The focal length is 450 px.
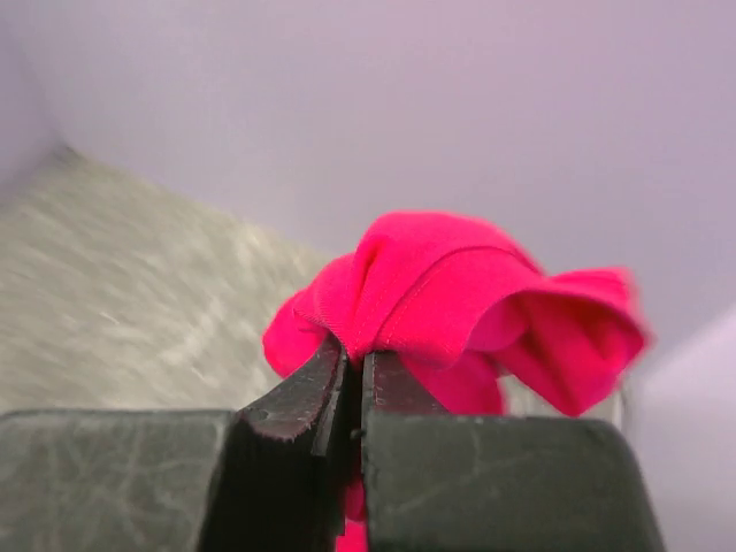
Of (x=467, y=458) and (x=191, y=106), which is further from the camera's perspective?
(x=191, y=106)

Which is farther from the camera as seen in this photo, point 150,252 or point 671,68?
point 150,252

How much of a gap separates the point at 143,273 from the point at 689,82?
774 mm

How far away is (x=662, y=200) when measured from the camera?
1.624 feet

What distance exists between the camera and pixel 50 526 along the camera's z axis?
29 millimetres

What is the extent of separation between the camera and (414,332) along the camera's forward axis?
11.5cm

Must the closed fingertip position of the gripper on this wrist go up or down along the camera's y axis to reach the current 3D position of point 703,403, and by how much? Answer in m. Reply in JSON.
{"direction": "down", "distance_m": 0.140}

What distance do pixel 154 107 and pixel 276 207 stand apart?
0.248m

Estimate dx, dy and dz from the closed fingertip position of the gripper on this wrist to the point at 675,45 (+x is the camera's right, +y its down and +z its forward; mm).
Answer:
(264, -216, 239)

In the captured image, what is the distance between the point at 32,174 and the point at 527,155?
0.898 meters

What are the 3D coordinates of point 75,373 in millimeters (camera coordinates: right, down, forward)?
(-432, 142, 640)

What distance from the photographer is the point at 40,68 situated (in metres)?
0.773

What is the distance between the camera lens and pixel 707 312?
582 mm

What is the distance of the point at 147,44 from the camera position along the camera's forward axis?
0.633m

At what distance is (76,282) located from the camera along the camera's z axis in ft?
2.383

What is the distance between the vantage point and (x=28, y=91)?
0.836 m

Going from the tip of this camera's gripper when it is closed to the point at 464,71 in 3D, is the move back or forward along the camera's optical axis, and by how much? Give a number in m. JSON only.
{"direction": "forward", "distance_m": 0.332}

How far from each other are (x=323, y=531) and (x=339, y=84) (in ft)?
1.826

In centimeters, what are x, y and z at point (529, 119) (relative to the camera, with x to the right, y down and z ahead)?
(16.6, -16.8, 48.9)

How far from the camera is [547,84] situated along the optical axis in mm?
456

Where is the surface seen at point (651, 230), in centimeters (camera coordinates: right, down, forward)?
(32.4, -5.1, 52.9)

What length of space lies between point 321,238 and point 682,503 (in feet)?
2.056

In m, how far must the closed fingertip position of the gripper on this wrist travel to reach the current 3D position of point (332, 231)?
0.638

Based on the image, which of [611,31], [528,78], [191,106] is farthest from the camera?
[191,106]

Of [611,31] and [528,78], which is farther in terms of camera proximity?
[528,78]

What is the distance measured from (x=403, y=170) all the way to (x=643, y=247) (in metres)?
0.317

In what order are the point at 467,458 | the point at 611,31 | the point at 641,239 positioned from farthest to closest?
the point at 641,239 → the point at 611,31 → the point at 467,458
